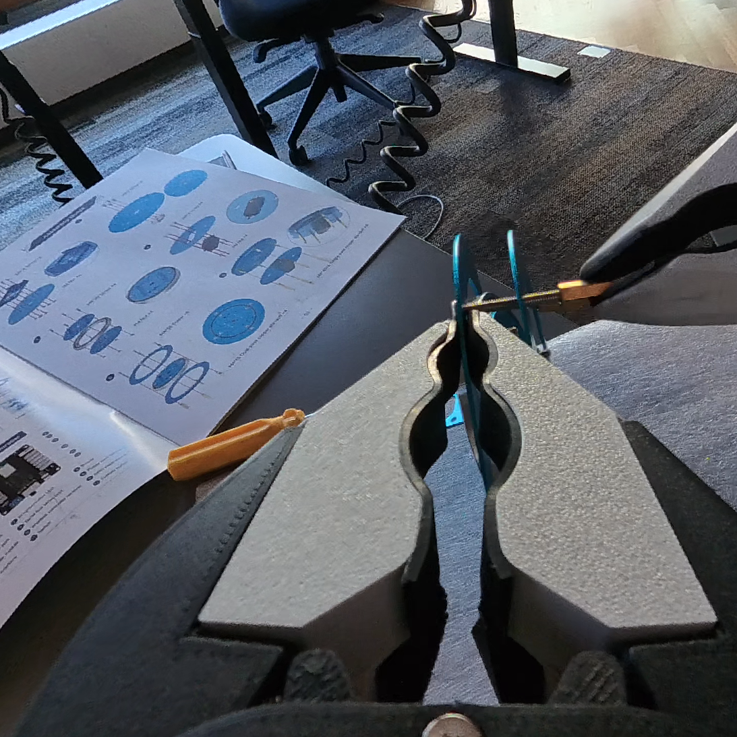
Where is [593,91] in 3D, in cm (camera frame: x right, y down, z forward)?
(78.9, -96.4, 176.8)

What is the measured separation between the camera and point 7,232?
7.396 feet

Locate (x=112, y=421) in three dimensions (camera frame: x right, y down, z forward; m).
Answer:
(-0.137, 0.029, 0.339)

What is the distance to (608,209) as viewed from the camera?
4.506 feet

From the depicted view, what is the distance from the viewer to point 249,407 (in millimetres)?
318

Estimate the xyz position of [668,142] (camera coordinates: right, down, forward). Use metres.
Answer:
(0.898, -0.675, 1.474)

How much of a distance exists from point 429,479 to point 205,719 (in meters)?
0.19

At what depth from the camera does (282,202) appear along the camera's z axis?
437 millimetres

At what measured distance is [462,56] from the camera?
219.6 cm

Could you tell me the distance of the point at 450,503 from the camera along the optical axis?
23.5 centimetres

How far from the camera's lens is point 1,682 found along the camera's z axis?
10.23 inches

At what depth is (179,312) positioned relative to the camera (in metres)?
0.39

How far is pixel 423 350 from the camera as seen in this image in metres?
0.12
